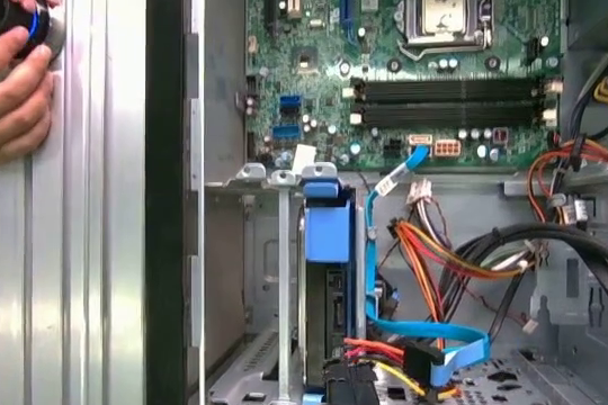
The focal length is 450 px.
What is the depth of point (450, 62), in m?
0.346
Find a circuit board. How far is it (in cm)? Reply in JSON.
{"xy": [443, 18], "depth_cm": 34.8}
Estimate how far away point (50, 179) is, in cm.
41.5
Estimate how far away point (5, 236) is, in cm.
42.1
